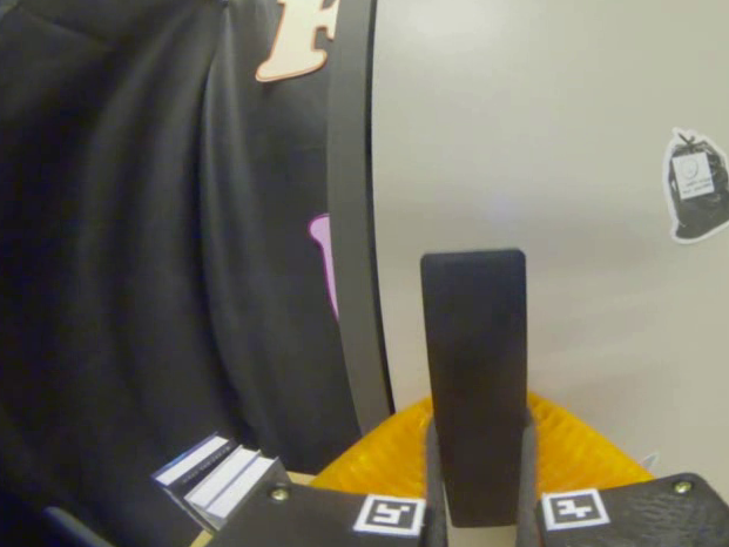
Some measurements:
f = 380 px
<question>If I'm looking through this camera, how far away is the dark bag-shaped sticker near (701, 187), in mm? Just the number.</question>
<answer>105</answer>
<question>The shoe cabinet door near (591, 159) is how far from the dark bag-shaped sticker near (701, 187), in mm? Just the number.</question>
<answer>51</answer>
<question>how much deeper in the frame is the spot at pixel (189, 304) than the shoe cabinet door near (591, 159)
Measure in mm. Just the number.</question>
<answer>655</answer>
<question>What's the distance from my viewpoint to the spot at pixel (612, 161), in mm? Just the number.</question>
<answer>116</answer>
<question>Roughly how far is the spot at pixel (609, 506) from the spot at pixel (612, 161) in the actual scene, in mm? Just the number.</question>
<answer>133</answer>
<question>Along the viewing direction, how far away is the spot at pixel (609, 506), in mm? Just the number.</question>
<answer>57</answer>
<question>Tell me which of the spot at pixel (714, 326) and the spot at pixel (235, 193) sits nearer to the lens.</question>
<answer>spot at pixel (714, 326)</answer>
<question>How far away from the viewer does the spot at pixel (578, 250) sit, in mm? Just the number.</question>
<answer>127</answer>
